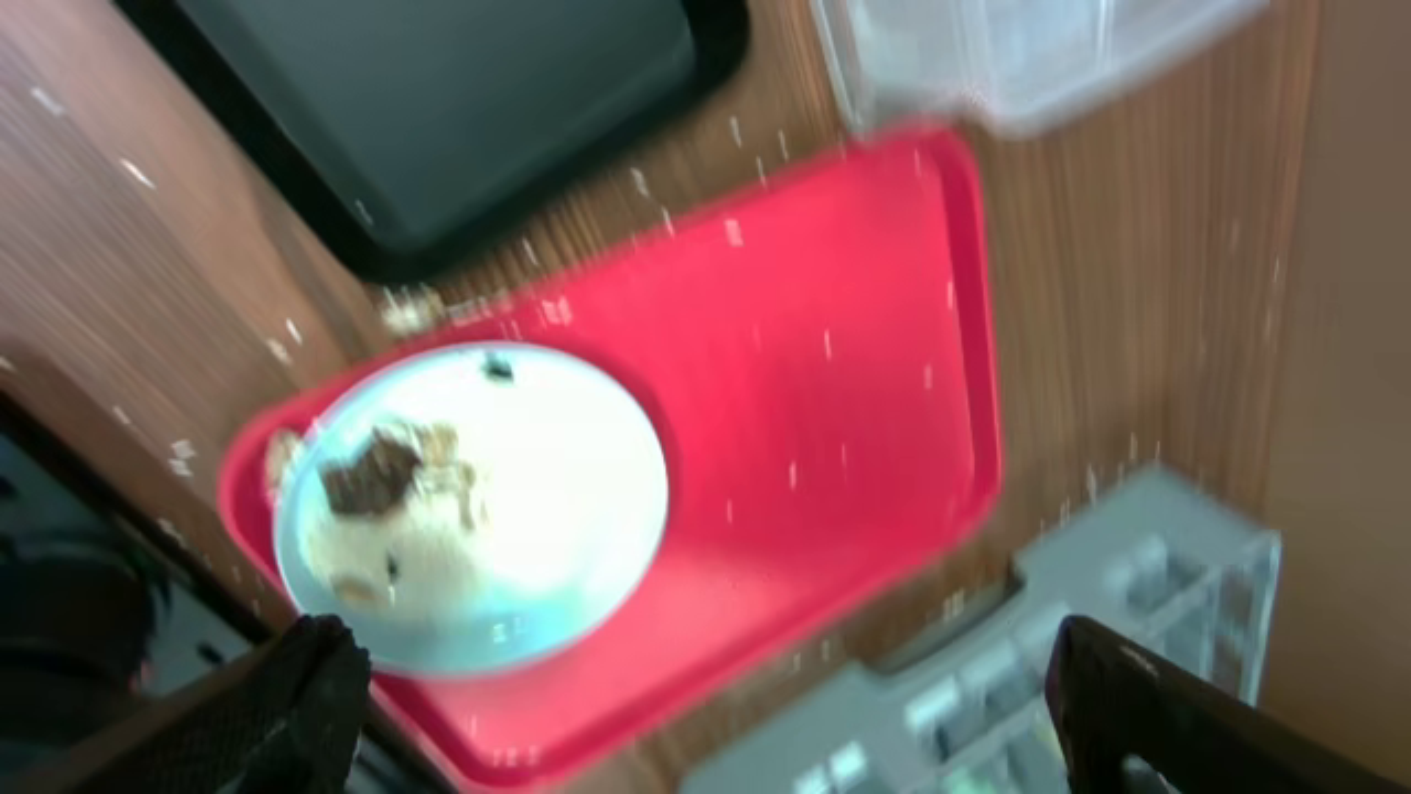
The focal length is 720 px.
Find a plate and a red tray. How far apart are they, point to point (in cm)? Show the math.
Plate: pixel (561, 431), depth ≈ 36.1 cm
Red tray: pixel (785, 320), depth ≈ 39.4 cm
Gap in the image plane ≈ 13.1 cm
Depth gap = 39.4 − 36.1 = 3.3 cm
Distance = √(gap in the image plane² + depth gap²) = √(13.1² + 3.3²) = 13.5 cm
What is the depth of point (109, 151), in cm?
25.2
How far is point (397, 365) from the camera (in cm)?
31.7
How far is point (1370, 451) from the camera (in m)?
0.597
